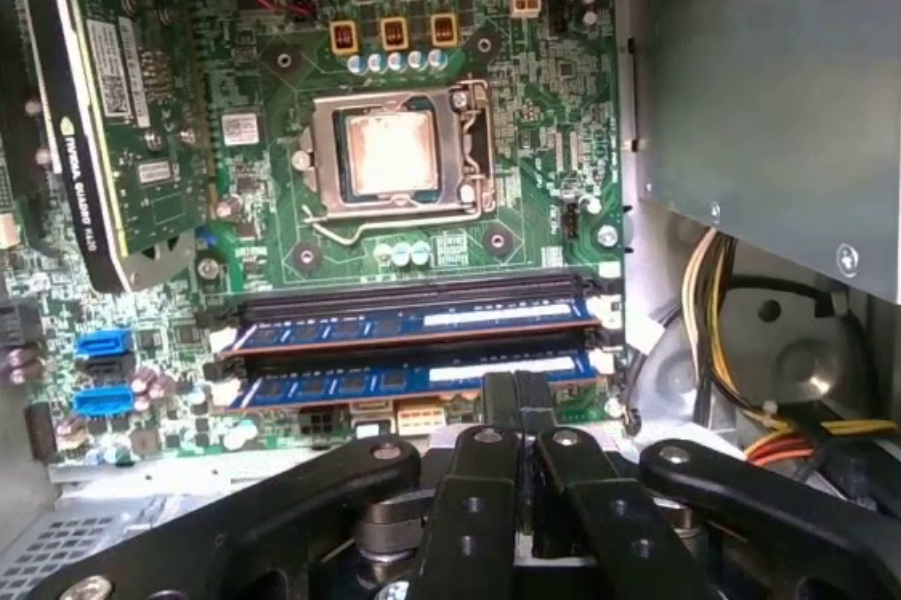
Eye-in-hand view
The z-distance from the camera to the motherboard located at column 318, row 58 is 23.7 cm.
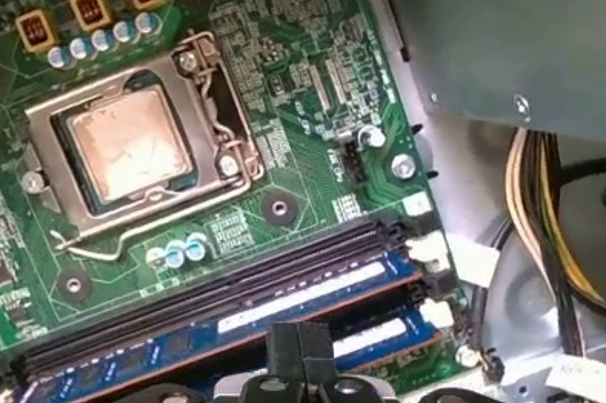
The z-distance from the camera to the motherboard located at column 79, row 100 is 19.3 cm.
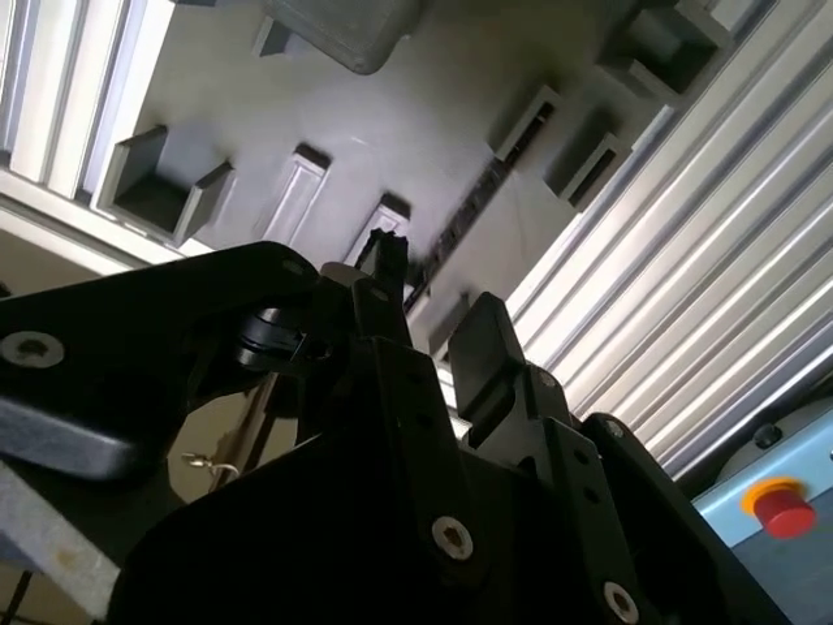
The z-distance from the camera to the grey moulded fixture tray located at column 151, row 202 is 24.1 cm.
